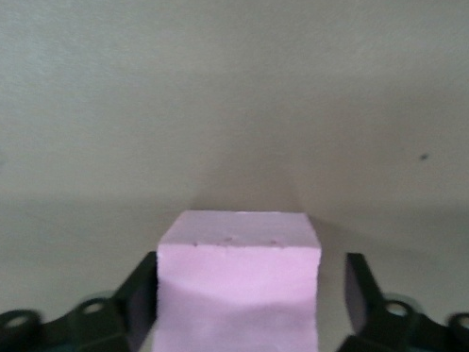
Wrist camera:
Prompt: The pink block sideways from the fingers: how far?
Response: Left by 0.4 centimeters

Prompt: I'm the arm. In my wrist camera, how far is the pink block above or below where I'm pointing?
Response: Up by 1.7 centimeters

